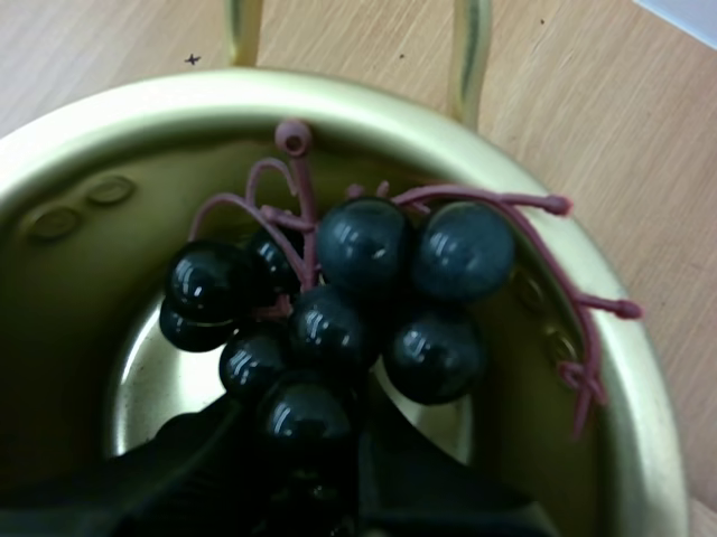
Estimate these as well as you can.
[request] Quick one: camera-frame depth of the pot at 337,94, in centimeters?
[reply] Looks like 8.3 centimeters.
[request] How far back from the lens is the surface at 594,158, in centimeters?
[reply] About 15.7 centimeters from the camera.
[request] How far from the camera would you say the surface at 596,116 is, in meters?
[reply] That's 0.159 meters.
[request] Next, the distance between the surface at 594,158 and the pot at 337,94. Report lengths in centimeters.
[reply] Roughly 11.6 centimeters.
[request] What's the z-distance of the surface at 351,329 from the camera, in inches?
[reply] Roughly 3.4 inches.
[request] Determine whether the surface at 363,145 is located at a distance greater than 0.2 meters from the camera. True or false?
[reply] False.
